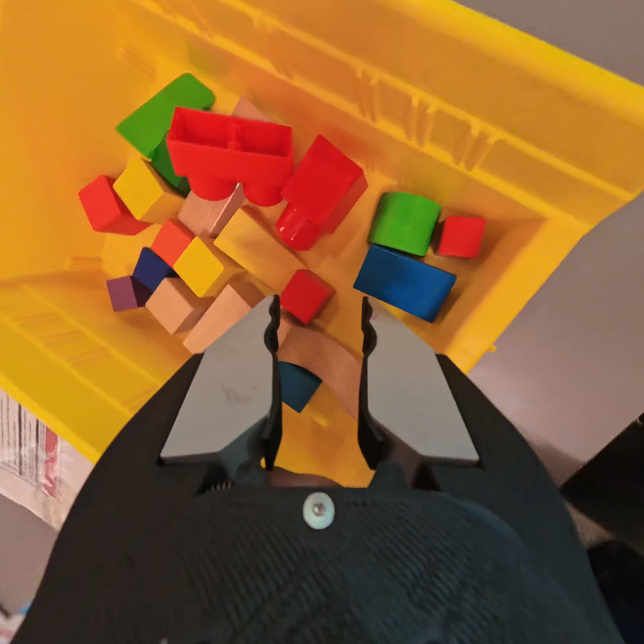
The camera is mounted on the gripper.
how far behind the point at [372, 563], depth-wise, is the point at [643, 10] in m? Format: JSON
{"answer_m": 0.086}
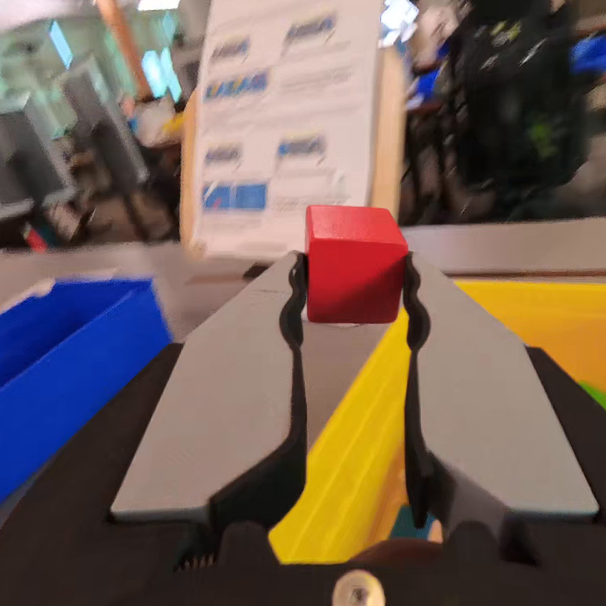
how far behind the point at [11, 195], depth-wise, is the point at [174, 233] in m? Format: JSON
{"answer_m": 2.481}
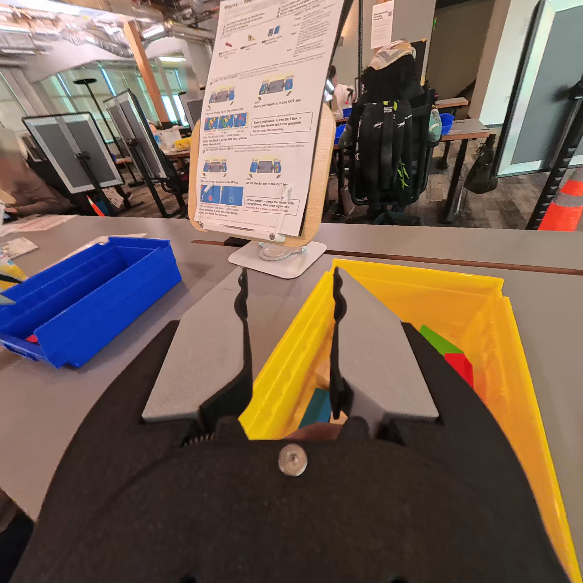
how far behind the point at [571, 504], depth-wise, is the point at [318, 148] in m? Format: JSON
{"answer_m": 0.189}
